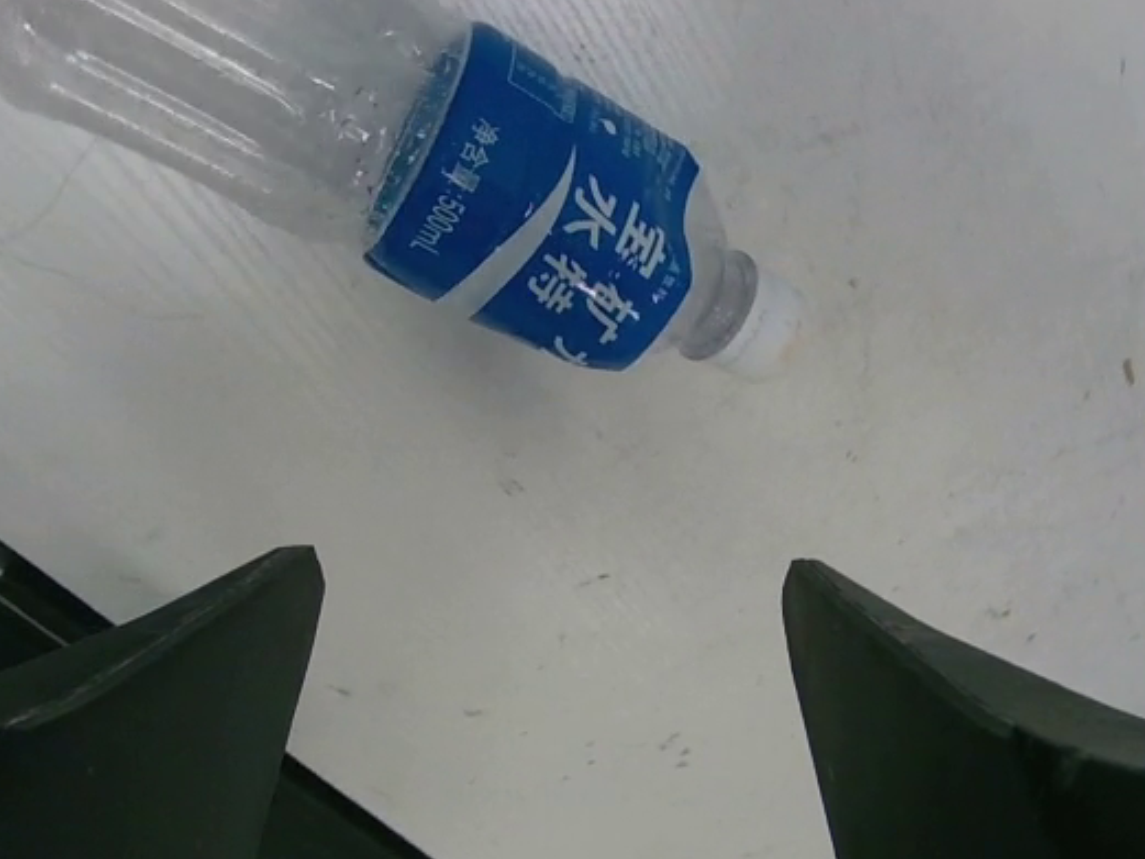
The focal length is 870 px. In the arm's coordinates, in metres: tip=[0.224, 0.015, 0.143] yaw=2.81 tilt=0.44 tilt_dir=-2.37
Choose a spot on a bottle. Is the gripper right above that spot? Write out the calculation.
Bottle: pixel (251, 58)
Going straight down, the gripper lands at: (475, 322)
Offset right in the image ~ -0.053 m
Offset up in the image ~ 0.073 m
Image right, in the arm's axes = (cos(yaw), sin(yaw)) = (cos(2.81), sin(2.81)) = (-0.946, 0.326)
Image up, in the arm's axes = (-sin(yaw), cos(yaw)) = (-0.326, -0.946)
Move = offset right * image right + offset up * image up = -0.053 * (-0.946, 0.326) + 0.073 * (-0.326, -0.946) = (0.026, -0.086) m
New position = tip + move = (0.224, 0.015) + (0.026, -0.086) = (0.250, -0.071) m
Length of the move = sqrt(0.026**2 + (-0.086)**2) = 0.090 m
Lined up (within 0.02 m)? 0.090 >= 0.02, so no
